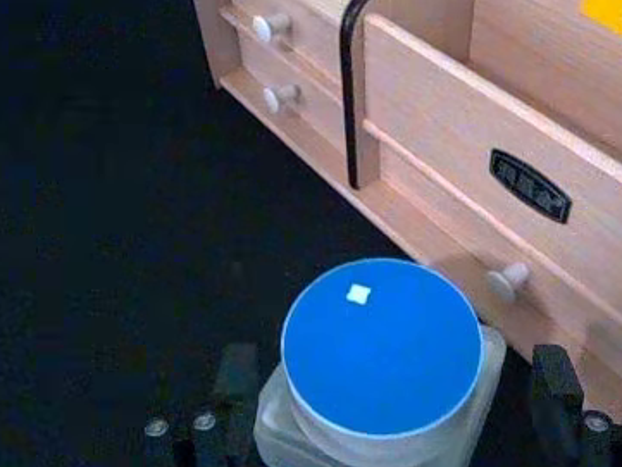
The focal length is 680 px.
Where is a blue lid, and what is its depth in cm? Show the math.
Pixel: (379, 336)
Edge pixels: (283, 348), (481, 348)
Size in pixels = 481 - 283 = 198 px
Physical size ≈ 5.2 cm
Distance = focal length * physical size / size in pixels = 680 * 5.2 / 198 = 17.9 cm
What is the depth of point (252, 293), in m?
0.261
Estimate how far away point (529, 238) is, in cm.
21.5
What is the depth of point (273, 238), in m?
0.280
